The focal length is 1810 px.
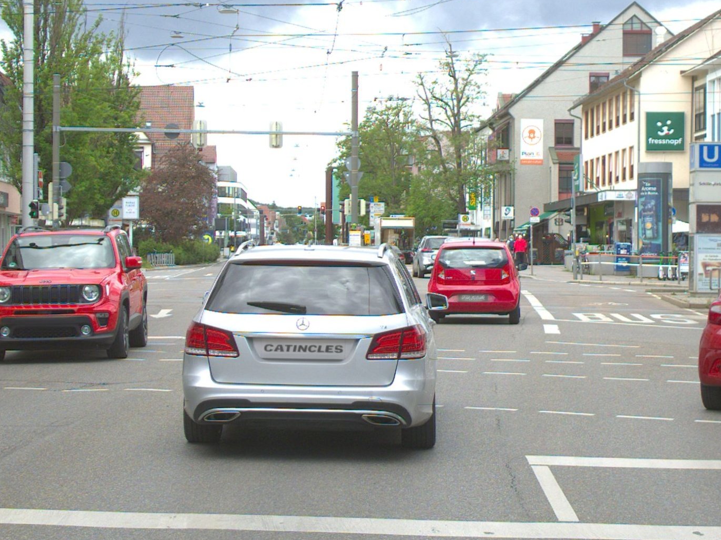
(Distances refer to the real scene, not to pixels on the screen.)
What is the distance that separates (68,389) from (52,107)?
58033mm

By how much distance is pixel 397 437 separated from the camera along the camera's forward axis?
39.3 ft

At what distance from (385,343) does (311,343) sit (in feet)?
1.62

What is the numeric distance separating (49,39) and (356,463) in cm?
6159

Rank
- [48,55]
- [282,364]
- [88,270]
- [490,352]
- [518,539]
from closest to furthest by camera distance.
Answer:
[518,539] < [282,364] < [88,270] < [490,352] < [48,55]

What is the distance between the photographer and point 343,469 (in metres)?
12.1

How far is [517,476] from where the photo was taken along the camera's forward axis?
39.4ft

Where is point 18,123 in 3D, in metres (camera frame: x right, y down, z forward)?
(-14.56, -6.19, 76.75)

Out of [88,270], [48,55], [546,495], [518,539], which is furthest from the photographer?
[48,55]

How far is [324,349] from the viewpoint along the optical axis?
1194 centimetres

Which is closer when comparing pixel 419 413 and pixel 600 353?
pixel 419 413

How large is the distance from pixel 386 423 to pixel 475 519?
1.73 meters

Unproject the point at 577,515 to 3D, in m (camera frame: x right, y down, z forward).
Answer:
(1.25, 1.41, 10.41)

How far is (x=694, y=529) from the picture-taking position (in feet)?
32.9

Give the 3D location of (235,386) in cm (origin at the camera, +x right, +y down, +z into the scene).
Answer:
(-82, 76, 1193)

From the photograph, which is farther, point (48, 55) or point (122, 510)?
point (48, 55)

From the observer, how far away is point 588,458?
13.1 meters

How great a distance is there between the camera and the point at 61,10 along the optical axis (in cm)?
7669

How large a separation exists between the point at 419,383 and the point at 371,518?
2045 mm

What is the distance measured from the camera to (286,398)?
11.9 meters

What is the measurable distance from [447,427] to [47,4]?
5968 centimetres

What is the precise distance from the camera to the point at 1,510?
10.00 meters

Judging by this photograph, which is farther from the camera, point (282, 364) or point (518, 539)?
point (282, 364)
